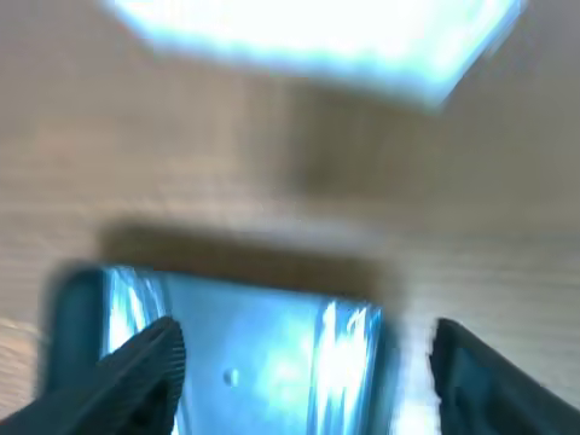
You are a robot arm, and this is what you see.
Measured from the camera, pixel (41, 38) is 24.9 centimeters away.
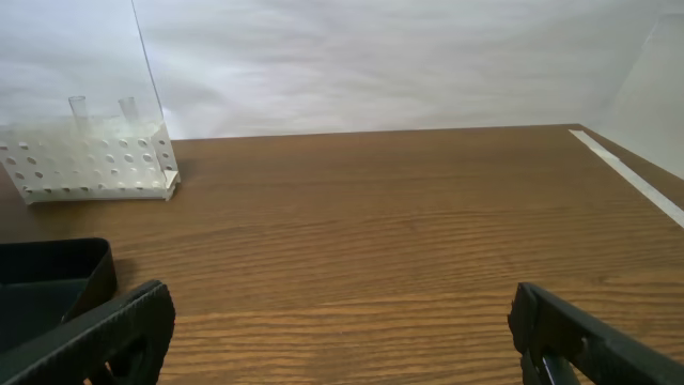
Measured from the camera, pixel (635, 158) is 56.2 centimeters away.
